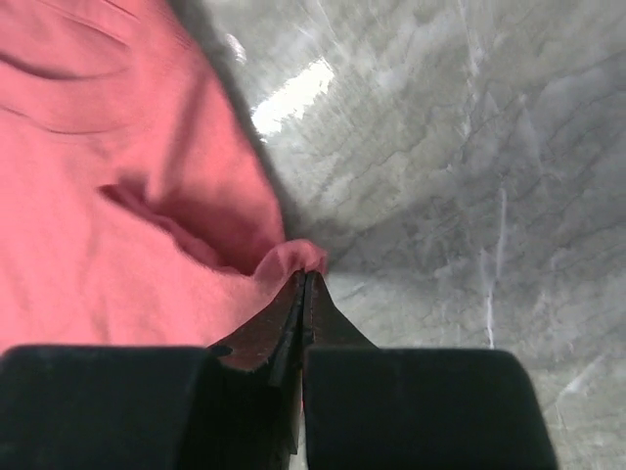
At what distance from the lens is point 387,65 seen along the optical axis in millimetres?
116

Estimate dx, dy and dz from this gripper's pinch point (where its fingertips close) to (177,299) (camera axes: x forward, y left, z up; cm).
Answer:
(1.3, 5.5, -1.0)

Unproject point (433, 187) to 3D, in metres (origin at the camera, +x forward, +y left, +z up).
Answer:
(0.128, -0.038, 0.015)

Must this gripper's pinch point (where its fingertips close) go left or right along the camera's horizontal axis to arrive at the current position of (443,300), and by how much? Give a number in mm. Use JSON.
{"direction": "right", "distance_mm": 52}

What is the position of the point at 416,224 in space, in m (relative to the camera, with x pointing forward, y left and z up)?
(0.135, -0.034, 0.003)

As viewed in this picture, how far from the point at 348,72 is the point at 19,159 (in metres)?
0.166

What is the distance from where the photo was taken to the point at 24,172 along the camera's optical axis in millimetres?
185

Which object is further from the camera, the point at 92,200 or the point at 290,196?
the point at 92,200

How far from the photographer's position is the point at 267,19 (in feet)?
0.397

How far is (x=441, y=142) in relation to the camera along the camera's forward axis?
0.121m

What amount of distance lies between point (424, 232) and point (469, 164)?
28mm

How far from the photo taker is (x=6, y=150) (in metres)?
0.182

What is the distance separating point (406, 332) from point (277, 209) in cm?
7.2

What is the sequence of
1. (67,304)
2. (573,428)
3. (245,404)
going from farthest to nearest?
(67,304) → (573,428) → (245,404)

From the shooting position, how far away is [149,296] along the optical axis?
0.170 meters

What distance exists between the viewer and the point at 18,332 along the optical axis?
253 millimetres

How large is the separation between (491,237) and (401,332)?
0.054 m

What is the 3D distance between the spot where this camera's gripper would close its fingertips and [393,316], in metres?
0.039

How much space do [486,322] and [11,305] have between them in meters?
0.278

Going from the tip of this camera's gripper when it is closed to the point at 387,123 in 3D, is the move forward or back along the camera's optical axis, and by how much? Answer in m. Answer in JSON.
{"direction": "back", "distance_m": 0.026}

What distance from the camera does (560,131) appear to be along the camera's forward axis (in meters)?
0.110

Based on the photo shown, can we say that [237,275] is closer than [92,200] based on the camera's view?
Yes

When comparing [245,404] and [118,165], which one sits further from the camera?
[118,165]

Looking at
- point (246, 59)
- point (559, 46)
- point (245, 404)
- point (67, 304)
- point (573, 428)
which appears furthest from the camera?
point (67, 304)

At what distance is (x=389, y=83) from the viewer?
0.118 m

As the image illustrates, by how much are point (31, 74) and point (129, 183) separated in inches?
2.19

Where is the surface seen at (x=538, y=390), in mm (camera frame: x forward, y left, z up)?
(150, -86, -62)
